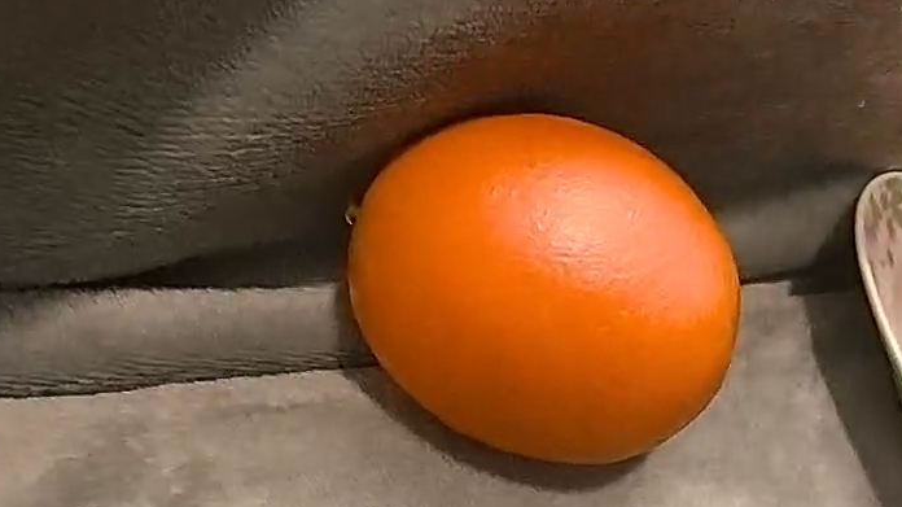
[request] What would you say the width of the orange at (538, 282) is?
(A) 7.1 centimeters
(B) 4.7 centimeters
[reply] (A) 7.1 centimeters
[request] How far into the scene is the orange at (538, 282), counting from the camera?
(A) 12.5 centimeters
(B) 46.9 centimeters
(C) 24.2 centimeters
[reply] (A) 12.5 centimeters
